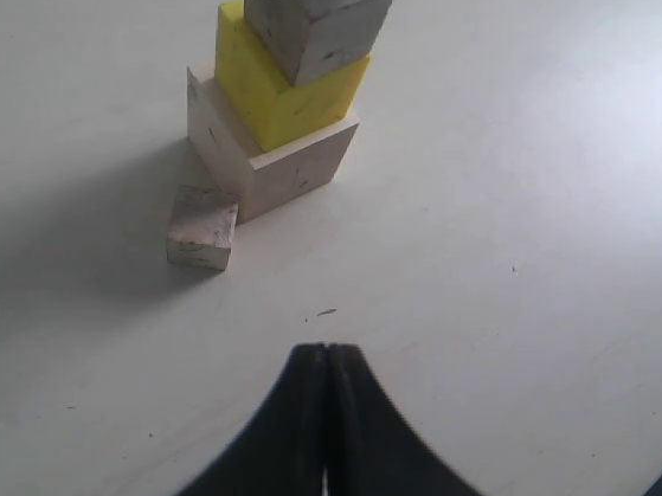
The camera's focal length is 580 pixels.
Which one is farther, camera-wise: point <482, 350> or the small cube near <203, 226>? point <482, 350>
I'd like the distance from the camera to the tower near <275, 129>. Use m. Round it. 0.32 m
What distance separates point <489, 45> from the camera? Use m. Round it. 0.53 m
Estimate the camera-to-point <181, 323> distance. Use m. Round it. 0.37 m
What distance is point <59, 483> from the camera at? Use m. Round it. 0.33 m
